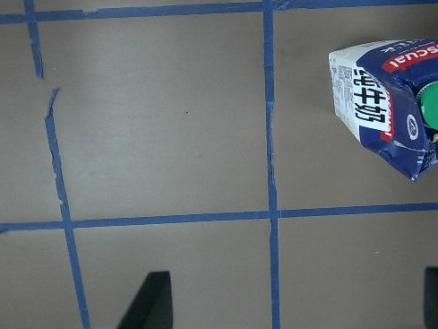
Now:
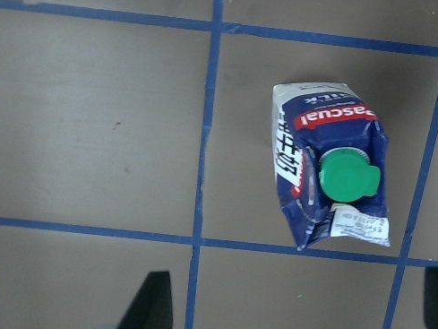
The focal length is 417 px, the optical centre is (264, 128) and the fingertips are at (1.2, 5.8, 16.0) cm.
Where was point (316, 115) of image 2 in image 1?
[404, 57]
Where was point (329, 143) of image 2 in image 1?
[424, 79]
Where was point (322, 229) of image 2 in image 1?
[430, 158]
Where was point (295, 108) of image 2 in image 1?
[377, 58]
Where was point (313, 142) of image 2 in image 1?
[409, 80]
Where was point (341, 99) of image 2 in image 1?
[419, 42]
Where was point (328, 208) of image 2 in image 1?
[431, 139]
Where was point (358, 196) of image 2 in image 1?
out of view
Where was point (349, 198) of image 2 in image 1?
out of view
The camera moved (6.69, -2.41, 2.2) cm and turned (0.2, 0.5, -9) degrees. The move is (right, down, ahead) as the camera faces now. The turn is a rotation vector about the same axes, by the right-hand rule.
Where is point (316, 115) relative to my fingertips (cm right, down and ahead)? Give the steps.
Same point in image 1: (404, 57)
Lens distortion: small
With the camera's turn undone = (404, 57) rotated by (-0.2, -0.5, 9) degrees = (409, 81)
Shift in x = 409 − 316 = 93 px
Pixels from centre = 409 − 264 = 145 px
Depth = (focal length × move right − pixels from centre × move ahead) ÷ shift = (417 × 6.69 − 145 × 2.2) ÷ 93 = (2789.73 − 319) ÷ 93 = 2470.73 ÷ 93 = 26.6 cm
Right of the camera = (x − centre x) × depth ÷ focal length = (316 − 264) × 26.6 ÷ 417 = 3.3 cm
Down from the camera = (y − centre y) × depth ÷ focal length = (115 − 128) × 26.6 ÷ 417 = -0.8 cm
From the fingertips = (right, down, depth) − fingertips = (3.3, -0.8, 26.6) − (1.2, 5.8, 16.0) = (2.1, -6.6, 10.6) cm
Would the fingertips close on that exact spot? no
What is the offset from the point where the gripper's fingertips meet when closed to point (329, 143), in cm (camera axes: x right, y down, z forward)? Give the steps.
Same point in image 1: (424, 79)
Lens distortion: small
With the camera's turn undone = (424, 79) rotated by (-0.2, -0.5, 9) degrees = (425, 106)
Shift in x = 425 − 329 = 96 px
Pixels from centre = 425 − 264 = 161 px
Depth = (focal length × move right − pixels from centre × move ahead) ÷ shift = (417 × 6.69 − 161 × 2.2) ÷ 96 = (2789.73 − 354.2) ÷ 96 = 2435.53 ÷ 96 = 25.4 cm
Right of the camera = (x − centre x) × depth ÷ focal length = (329 − 264) × 25.4 ÷ 417 = 4.0 cm
Down from the camera = (y − centre y) × depth ÷ focal length = (143 − 128) × 25.4 ÷ 417 = 0.9 cm
From the fingertips = (right, down, depth) − fingertips = (4.0, 0.9, 25.4) − (1.2, 5.8, 16.0) = (2.8, -4.9, 9.4) cm
Would the fingertips close on that exact spot? no
